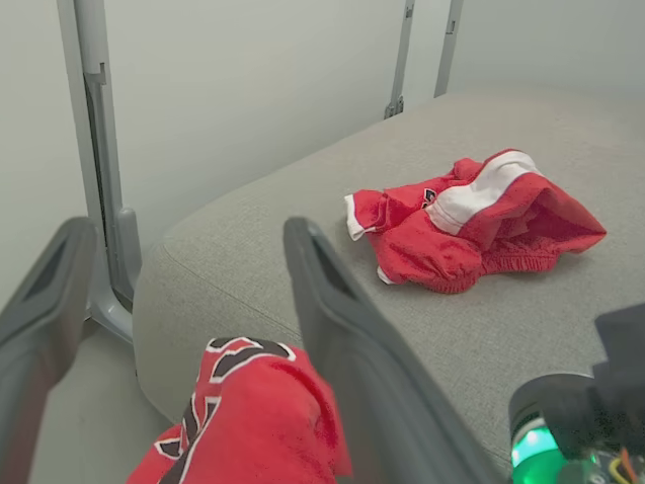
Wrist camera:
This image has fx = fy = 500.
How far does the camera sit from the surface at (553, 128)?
Roughly 0.92 meters from the viewpoint.
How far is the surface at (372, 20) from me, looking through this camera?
About 1.31 meters from the camera.
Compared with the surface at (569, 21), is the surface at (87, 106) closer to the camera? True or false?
true
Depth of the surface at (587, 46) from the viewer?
That's 1.28 meters.
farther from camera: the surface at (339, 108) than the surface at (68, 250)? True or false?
true
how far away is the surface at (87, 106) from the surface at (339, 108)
Just about 0.78 meters.
